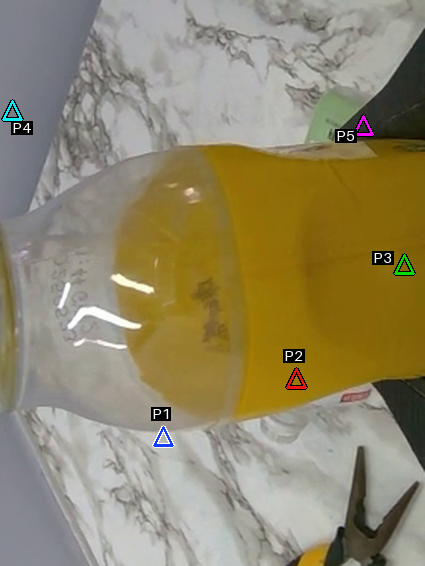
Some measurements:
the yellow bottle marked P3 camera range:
7.7 centimetres
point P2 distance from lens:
7.8 centimetres
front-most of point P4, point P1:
point P1
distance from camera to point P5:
10.7 centimetres
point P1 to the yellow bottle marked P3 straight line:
50.4 centimetres
